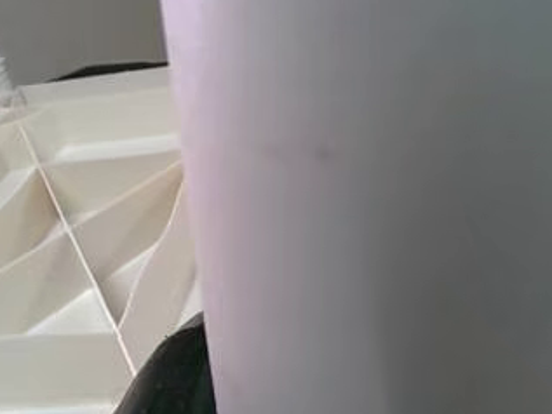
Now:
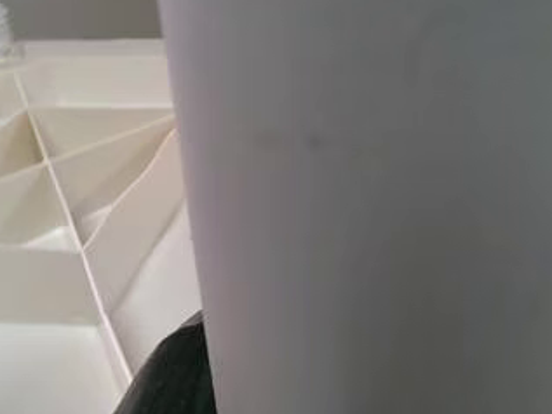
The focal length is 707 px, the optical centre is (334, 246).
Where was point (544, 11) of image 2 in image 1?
out of view
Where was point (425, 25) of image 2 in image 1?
out of view
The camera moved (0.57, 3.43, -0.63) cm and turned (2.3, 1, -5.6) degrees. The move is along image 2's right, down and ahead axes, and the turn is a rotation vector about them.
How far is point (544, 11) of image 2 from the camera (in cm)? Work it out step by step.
Match in image 1: out of view, so can't triangulate
Estimated depth ≈ 4.4 cm
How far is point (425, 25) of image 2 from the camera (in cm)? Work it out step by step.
Match in image 1: out of view, so can't triangulate
Estimated depth ≈ 4.5 cm
